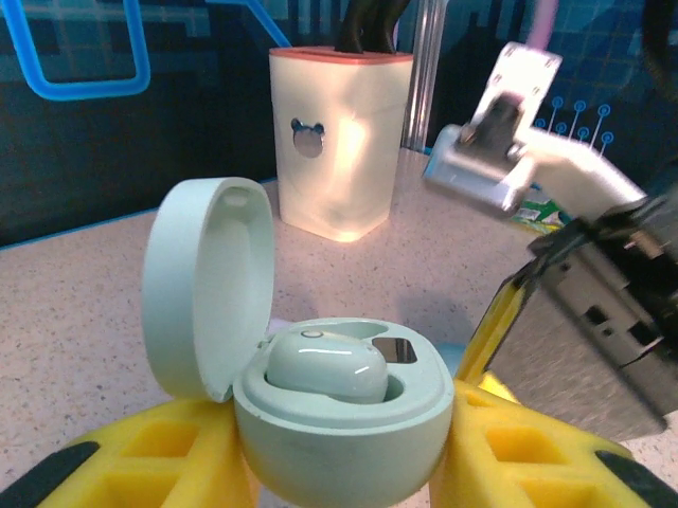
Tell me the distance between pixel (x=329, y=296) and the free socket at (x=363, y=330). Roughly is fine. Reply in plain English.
30 centimetres or so.
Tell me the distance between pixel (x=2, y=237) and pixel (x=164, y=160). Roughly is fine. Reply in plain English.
21 centimetres or so.
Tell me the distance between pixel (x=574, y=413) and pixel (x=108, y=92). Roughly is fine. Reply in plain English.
56 centimetres or so.
